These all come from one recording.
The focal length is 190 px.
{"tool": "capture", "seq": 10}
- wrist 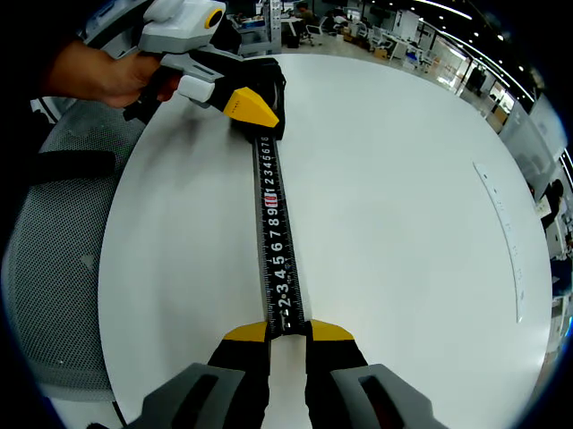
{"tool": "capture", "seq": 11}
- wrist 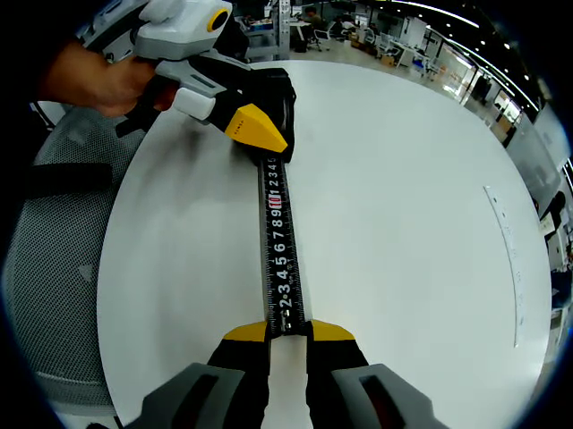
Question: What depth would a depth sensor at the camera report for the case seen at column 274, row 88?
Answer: 0.139 m.

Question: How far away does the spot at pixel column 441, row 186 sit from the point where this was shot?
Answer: 0.187 m.

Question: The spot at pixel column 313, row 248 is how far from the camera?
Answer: 0.155 m.

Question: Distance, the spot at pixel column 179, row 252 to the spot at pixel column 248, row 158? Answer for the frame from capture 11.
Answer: 0.122 m.

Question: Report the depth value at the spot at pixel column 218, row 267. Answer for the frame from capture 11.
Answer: 0.148 m.

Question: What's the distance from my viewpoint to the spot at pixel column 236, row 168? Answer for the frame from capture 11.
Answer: 0.190 m.

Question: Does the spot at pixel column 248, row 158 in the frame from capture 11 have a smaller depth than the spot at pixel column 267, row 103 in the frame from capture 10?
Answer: Nope.

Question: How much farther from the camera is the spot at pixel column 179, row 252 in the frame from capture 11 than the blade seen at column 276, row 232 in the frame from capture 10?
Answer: 0.021 m.

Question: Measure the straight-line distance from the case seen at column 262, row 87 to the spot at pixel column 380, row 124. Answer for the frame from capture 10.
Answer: 0.176 m.

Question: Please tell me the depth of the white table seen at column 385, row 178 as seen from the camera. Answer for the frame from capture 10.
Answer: 0.183 m.

